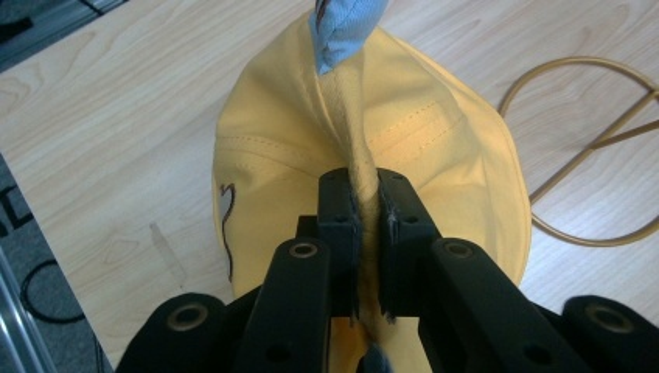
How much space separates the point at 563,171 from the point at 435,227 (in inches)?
10.20

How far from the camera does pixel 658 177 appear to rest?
0.903 feet

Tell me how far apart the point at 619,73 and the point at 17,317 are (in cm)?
127.7

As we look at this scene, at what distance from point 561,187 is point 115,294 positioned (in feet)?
1.234

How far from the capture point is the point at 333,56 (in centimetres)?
10.5

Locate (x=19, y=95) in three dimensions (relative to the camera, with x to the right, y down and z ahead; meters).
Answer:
(-0.274, -0.081, 0.296)

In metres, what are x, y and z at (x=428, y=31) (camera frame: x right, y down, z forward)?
(0.088, -0.138, 0.298)

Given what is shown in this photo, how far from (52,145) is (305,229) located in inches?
12.24

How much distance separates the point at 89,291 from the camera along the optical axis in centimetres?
27.2

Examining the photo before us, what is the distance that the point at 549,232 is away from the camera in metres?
0.271

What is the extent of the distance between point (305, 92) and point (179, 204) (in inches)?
8.13

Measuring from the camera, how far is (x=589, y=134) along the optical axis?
283 mm

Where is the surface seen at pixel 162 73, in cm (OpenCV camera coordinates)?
(-14.8, -10.0, 29.7)

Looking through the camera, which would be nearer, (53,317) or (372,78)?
(372,78)

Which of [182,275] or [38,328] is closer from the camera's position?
[182,275]

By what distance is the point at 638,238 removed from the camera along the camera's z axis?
0.268 metres

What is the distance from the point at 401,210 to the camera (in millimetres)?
84

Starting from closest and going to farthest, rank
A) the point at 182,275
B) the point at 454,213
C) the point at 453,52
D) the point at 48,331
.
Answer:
1. the point at 454,213
2. the point at 182,275
3. the point at 453,52
4. the point at 48,331

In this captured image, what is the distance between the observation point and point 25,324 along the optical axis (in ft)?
2.845

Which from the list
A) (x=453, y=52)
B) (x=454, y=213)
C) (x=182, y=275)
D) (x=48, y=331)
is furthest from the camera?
(x=48, y=331)

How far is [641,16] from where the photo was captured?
29.6 centimetres

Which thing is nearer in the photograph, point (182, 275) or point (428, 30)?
point (182, 275)
